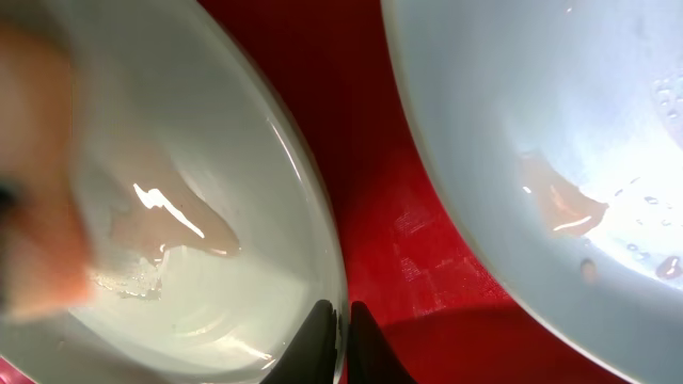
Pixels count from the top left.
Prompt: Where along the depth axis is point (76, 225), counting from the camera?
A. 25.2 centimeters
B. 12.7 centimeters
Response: B.

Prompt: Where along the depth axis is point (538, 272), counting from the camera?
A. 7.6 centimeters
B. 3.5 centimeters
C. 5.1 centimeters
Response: A.

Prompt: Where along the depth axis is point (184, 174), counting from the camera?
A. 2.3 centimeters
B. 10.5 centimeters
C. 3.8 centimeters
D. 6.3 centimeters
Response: B.

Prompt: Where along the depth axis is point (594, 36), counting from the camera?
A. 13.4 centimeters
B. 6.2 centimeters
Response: B.

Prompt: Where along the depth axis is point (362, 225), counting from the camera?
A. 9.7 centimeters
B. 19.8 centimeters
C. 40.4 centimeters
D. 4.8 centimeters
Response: A.

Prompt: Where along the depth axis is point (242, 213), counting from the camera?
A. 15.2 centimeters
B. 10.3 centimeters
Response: B.

